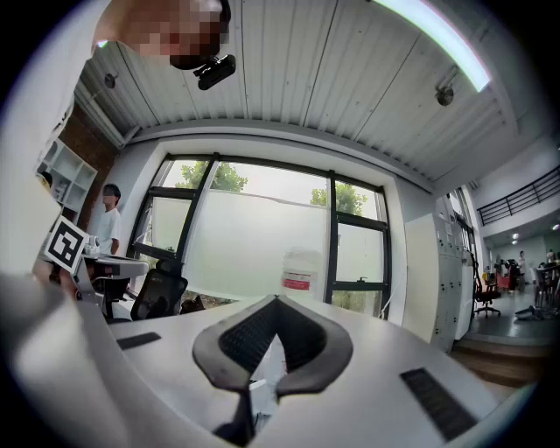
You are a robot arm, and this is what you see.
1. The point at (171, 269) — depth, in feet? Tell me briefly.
The camera is 3.3 ft from the point at (171, 269).
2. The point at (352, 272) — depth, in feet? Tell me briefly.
The camera is 4.6 ft from the point at (352, 272).
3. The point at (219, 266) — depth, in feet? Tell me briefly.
The camera is 4.3 ft from the point at (219, 266).
